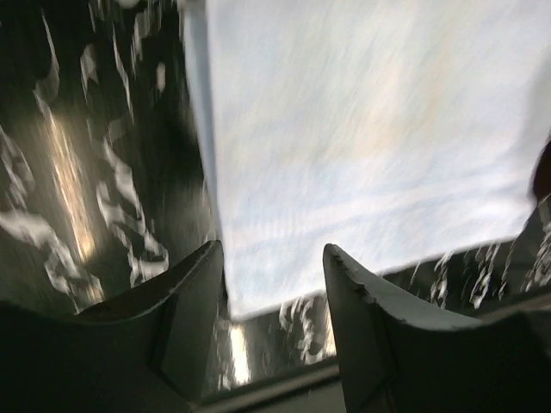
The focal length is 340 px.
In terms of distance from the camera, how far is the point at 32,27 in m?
0.170

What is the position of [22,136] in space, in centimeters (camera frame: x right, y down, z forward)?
(-14.0, -4.1, 18.3)

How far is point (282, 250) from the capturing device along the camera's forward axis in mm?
267

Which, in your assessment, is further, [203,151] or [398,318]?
[203,151]

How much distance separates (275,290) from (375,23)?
0.699 feet

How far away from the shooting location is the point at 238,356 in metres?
0.286

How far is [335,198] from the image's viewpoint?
0.266 meters

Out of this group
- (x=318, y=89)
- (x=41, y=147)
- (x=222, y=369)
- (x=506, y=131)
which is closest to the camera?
(x=41, y=147)

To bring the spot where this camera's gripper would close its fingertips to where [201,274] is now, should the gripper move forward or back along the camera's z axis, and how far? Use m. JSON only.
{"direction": "back", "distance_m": 0.043}

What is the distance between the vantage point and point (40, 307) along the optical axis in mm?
216

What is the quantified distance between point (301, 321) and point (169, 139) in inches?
7.51

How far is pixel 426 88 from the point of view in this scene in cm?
26.3

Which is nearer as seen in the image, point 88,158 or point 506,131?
point 88,158

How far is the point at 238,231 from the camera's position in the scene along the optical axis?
24.8 cm

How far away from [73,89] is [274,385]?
0.942 ft

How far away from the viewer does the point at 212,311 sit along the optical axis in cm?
12.8

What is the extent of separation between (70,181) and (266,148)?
4.89 inches

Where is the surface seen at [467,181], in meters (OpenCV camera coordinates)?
(0.178, -0.027, 0.312)

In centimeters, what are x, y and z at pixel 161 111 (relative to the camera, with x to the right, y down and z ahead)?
(-7.0, -6.0, 20.4)

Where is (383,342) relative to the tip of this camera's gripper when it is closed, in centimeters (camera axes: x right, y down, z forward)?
(2.3, 0.7, -8.4)

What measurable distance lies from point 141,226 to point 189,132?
0.070m

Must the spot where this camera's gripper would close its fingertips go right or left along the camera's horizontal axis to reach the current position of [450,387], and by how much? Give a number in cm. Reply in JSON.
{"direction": "right", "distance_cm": 2.6}

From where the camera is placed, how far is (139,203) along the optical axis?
0.711ft

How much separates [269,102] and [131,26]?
9.1 cm

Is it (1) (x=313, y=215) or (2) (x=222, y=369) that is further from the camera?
(2) (x=222, y=369)

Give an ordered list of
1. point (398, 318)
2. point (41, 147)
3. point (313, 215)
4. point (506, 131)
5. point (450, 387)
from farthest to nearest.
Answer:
1. point (506, 131)
2. point (313, 215)
3. point (41, 147)
4. point (398, 318)
5. point (450, 387)

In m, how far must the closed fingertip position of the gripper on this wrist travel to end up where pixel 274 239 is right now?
0.111
